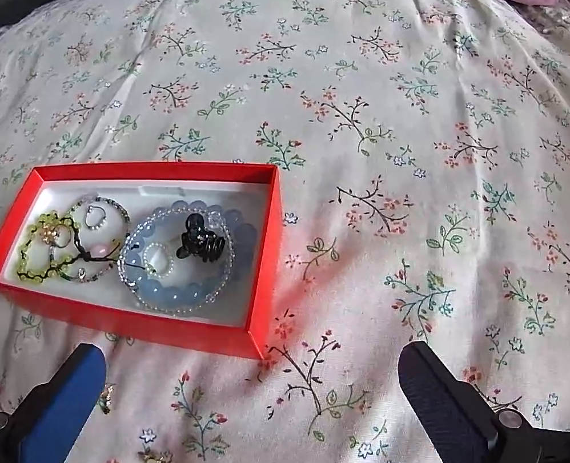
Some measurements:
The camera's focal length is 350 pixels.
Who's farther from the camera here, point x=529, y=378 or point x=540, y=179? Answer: point x=540, y=179
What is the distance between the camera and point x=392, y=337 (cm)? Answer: 18.7 centimeters
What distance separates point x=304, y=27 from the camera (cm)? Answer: 33.9 centimeters
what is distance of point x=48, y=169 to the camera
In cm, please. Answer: 20.5 centimeters
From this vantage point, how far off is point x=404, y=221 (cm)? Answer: 22.6 centimeters
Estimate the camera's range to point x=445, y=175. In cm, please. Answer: 24.5 centimeters
